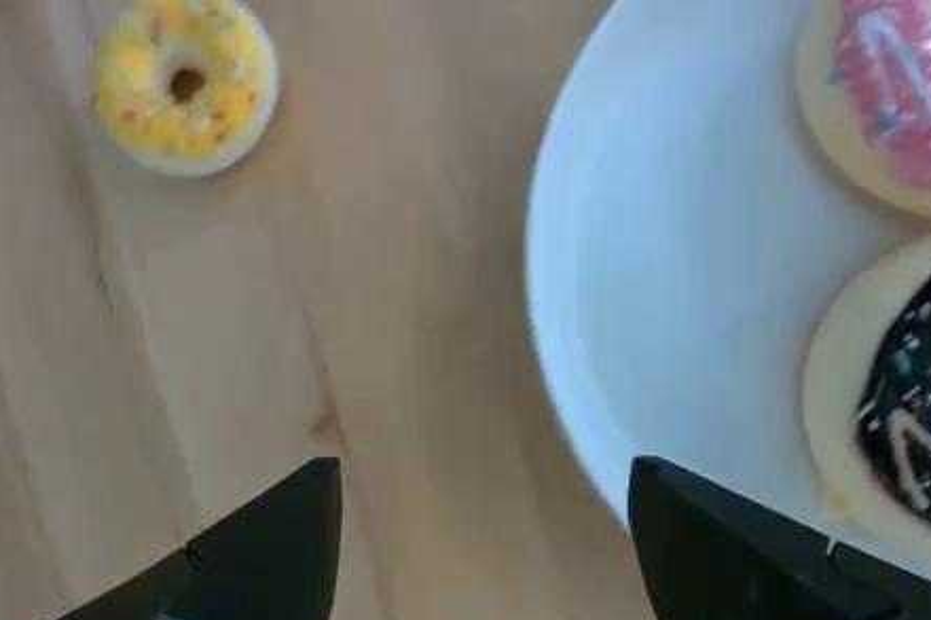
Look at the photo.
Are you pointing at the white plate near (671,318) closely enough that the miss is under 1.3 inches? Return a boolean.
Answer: false
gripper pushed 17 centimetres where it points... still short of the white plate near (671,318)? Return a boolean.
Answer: false
